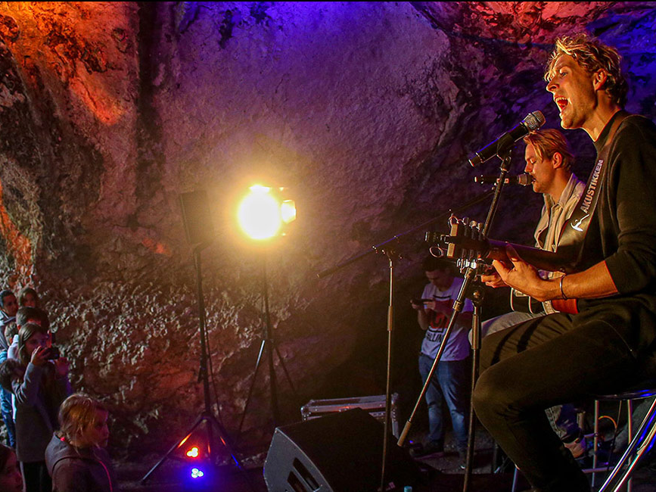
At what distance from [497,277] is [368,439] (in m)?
1.17

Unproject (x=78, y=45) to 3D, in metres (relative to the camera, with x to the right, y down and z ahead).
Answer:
(-2.03, -1.62, 4.14)

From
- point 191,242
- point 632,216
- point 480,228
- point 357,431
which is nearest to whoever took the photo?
point 632,216

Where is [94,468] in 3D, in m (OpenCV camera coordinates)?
(-1.25, 1.19, 2.73)

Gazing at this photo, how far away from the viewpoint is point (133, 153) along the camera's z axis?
174 inches

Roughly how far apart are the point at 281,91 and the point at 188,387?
9.36ft

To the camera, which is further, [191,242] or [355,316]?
[355,316]

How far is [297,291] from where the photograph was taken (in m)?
4.84

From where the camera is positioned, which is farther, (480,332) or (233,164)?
(233,164)

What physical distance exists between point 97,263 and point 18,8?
215cm

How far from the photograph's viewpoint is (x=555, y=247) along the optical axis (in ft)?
8.40

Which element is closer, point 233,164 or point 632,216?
point 632,216

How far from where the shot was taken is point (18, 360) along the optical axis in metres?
3.83

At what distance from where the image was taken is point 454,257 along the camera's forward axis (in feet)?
6.89

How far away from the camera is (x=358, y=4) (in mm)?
4379

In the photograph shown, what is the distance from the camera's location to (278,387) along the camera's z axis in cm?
502

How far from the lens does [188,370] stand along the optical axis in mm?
4796

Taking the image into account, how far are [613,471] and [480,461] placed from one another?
299cm

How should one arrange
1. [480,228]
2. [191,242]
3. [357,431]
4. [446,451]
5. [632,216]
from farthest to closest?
[446,451] → [191,242] → [357,431] → [480,228] → [632,216]

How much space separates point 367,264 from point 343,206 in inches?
26.9

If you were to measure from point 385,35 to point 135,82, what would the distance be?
2135 mm

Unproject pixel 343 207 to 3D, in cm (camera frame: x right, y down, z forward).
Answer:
(14, -36, 466)

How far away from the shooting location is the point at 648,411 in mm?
1848
